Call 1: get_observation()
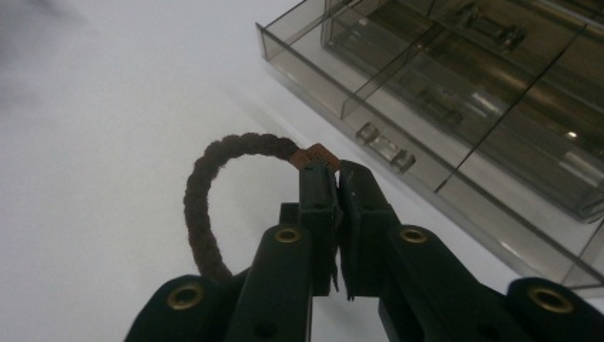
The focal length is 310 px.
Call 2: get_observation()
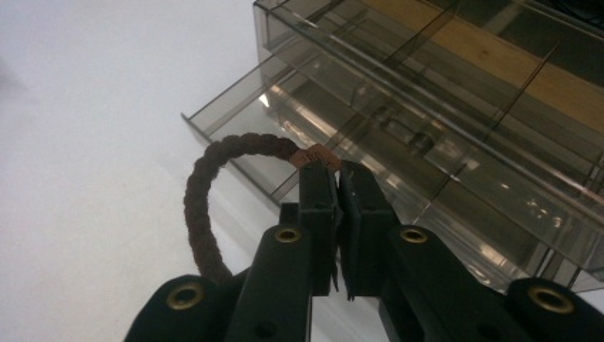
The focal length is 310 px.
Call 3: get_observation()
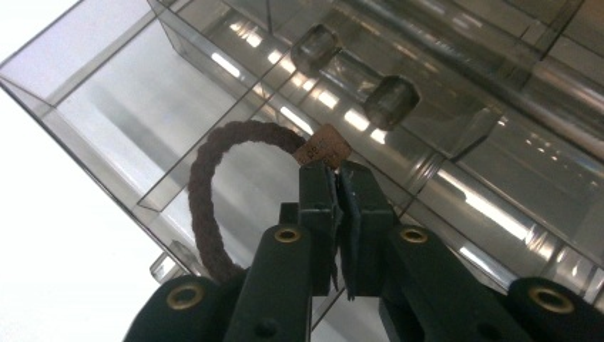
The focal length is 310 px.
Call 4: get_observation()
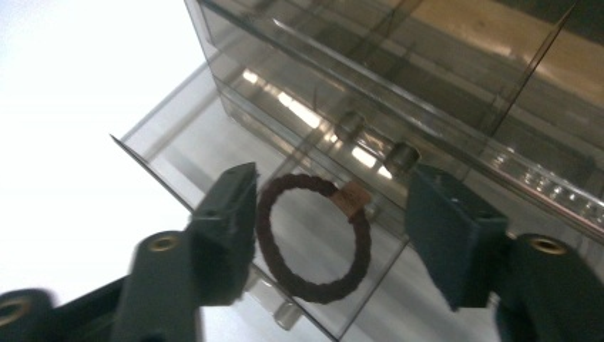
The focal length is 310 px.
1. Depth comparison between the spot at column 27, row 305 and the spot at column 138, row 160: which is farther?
spot at column 138, row 160
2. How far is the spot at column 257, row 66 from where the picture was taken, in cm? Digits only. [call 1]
26.6
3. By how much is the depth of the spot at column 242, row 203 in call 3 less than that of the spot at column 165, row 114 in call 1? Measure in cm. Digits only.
8.1
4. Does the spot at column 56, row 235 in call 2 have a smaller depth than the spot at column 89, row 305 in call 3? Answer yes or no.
No
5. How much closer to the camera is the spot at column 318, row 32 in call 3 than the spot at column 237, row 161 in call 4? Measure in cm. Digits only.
14.0
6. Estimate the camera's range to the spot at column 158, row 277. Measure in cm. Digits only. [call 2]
20.7
